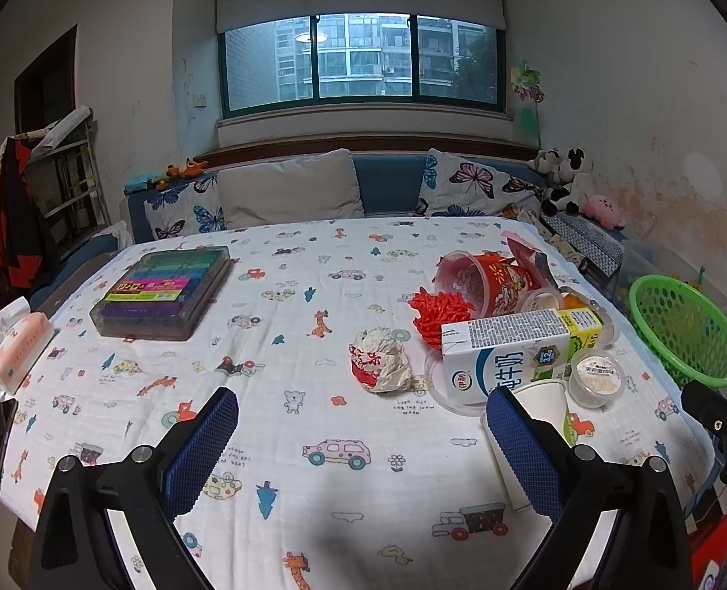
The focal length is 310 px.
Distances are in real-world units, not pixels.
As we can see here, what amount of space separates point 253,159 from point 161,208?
55.7 cm

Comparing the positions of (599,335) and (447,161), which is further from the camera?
(447,161)

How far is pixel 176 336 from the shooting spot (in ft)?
1.118

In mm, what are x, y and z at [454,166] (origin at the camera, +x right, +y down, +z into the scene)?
(394, -554, 1208)

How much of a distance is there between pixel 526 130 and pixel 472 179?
2.434 ft

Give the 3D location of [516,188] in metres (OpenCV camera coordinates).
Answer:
(0.694, -0.488, 1.218)

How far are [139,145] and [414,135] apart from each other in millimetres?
1541

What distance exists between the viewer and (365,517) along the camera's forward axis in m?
0.175

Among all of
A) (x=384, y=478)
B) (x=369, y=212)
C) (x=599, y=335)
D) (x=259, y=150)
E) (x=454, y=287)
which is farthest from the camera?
(x=259, y=150)

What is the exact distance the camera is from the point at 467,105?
1.805 m

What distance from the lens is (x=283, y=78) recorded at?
5.545 ft

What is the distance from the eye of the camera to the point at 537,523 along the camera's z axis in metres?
0.152

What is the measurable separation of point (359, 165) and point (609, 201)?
3.762ft

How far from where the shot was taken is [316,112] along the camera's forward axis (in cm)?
171.1

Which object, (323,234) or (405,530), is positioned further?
(323,234)

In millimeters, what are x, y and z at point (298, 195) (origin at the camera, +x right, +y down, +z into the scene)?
(-260, -397, 1169)

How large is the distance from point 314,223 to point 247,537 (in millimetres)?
602

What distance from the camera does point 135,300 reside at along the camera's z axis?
0.345 meters

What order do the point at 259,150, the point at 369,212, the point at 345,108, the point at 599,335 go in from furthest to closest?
1. the point at 345,108
2. the point at 259,150
3. the point at 369,212
4. the point at 599,335

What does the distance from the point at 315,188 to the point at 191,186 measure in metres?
0.582

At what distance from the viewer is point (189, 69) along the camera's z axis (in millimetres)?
1181

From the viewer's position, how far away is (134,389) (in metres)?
0.266

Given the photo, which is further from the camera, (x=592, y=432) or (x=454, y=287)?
(x=454, y=287)
